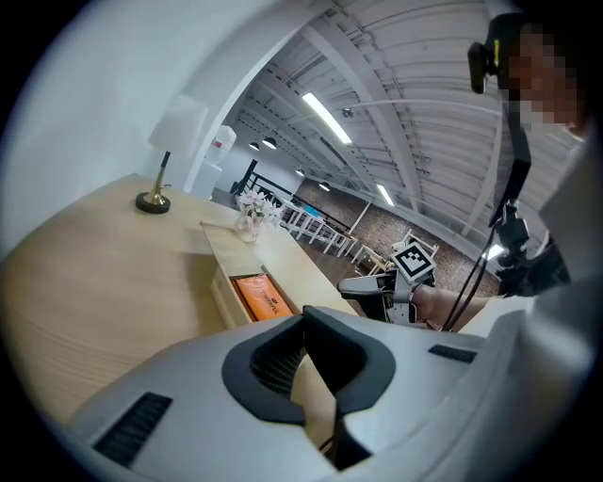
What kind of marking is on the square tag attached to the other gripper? It has a blocky black-and-white pattern like a printed fiducial marker.
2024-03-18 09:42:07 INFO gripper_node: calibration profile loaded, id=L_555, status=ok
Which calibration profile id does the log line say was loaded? L_555
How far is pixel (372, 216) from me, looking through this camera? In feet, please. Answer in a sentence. The depth is 15.3 ft.
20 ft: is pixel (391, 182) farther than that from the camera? No.
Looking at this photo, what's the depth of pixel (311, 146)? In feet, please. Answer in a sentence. Its depth is about 14.0 ft.
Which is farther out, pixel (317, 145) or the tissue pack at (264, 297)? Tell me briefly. Pixel (317, 145), by depth.
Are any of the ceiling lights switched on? Yes, they are lit
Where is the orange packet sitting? In the open drawer
